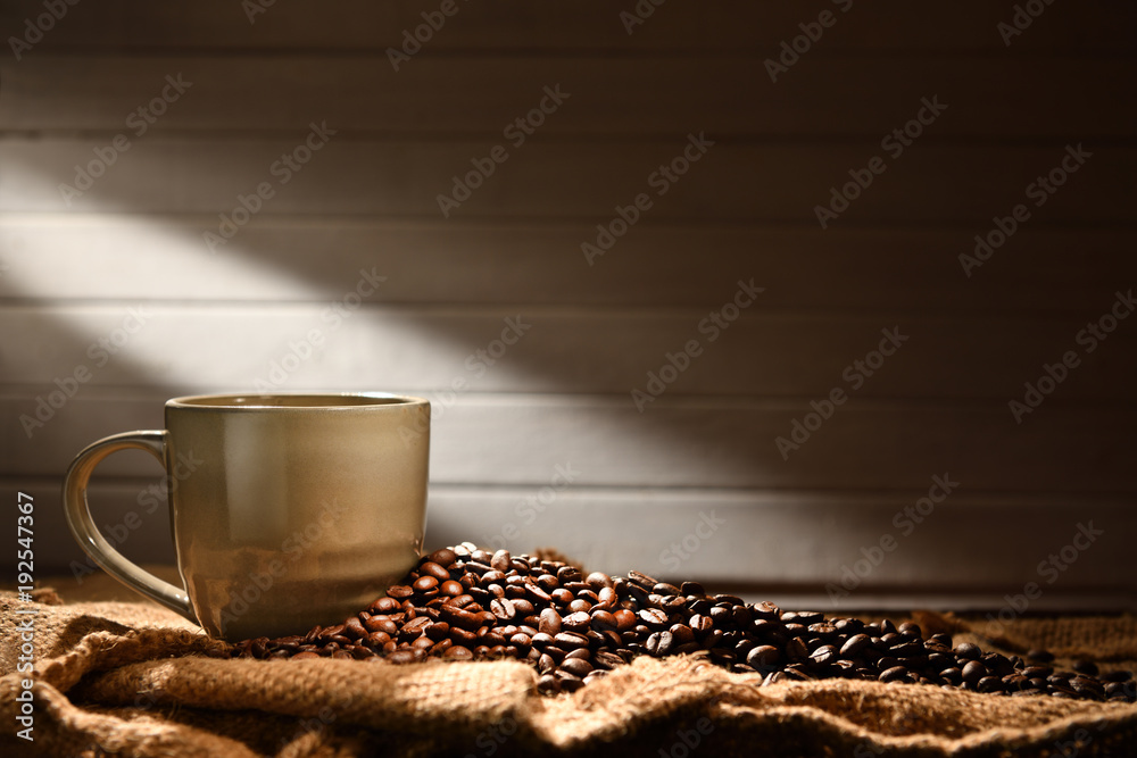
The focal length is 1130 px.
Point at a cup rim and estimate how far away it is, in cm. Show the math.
Position in the image: (323, 406)
Opposite edges: (166, 401), (428, 401)
Span in pixels = 428 − 166 = 262 px
True span ≈ 9.9 cm
Distance = focal length × true span ÷ span in pixels = 1130 × 9.9 ÷ 262 = 42.7 cm
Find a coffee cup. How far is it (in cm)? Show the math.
Position in the image: (275, 505)
Opposite edges: (74, 535), (425, 484)
Span in pixels = √((425 − 74)² + (535 − 484)²) = 355 px
True span ≈ 12.2 cm
Distance = focal length × true span ÷ span in pixels = 1130 × 12.2 ÷ 355 = 38.8 cm
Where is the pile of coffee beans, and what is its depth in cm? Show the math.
Position in the image: (656, 625)
Opposite edges: (240, 646), (1127, 673)
Span in pixels = √((1127 − 240)² + (673 − 646)²) = 887 px
True span ≈ 31.3 cm
Distance = focal length × true span ÷ span in pixels = 1130 × 31.3 ÷ 887 = 39.9 cm
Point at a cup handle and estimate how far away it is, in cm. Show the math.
Position in the image: (93, 534)
Opposite edges: (93, 443), (191, 621)
Span in pixels = √((191 − 93)² + (621 − 443)²) = 203 px
True span ≈ 7.2 cm
Distance = focal length × true span ÷ span in pixels = 1130 × 7.2 ÷ 203 = 40.1 cm
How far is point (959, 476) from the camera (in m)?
0.604
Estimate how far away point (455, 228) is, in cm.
60.1
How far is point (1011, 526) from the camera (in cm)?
60.3
